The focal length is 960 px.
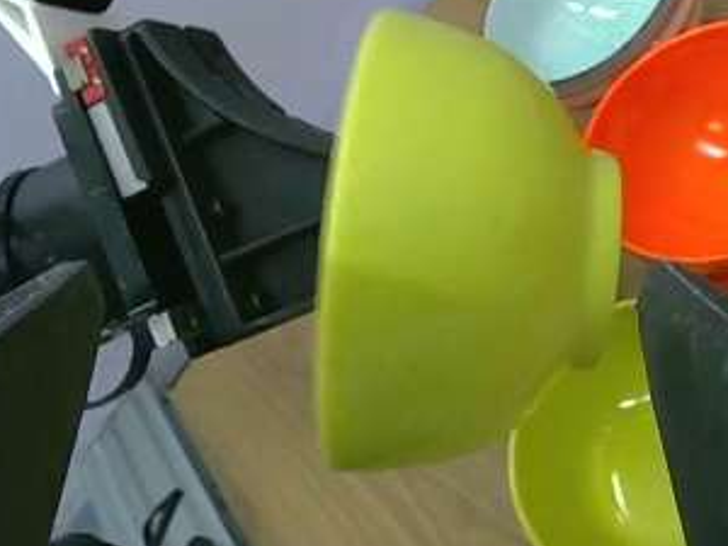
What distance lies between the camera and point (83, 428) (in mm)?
784

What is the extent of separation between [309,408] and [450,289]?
43.7 centimetres

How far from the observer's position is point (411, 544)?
500mm

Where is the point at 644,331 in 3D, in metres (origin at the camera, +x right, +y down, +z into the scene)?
(0.043, 0.009, 0.147)

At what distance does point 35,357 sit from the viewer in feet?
0.421

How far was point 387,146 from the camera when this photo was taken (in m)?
0.181

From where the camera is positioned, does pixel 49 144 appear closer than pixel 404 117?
No

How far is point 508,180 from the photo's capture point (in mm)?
185

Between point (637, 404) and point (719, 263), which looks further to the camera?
point (637, 404)

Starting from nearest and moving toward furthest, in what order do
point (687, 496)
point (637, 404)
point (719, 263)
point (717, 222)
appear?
point (687, 496) < point (719, 263) < point (717, 222) < point (637, 404)

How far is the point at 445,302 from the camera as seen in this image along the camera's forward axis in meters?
0.183

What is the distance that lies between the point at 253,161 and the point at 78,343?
143mm

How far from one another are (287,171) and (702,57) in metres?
0.210

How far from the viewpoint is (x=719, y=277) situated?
35.1 centimetres

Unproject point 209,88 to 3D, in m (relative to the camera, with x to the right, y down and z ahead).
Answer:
(-0.046, -0.055, 0.281)

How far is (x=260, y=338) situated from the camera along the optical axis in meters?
0.682

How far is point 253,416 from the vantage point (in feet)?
2.135

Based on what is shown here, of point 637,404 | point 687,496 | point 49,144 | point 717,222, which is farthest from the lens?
point 49,144

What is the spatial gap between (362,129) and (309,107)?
578 mm

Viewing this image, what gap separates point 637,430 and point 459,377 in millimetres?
250

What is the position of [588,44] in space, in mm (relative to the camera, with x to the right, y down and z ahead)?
(122, -123, 503)

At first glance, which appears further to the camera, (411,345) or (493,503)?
(493,503)

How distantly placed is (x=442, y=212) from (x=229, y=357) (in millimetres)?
538
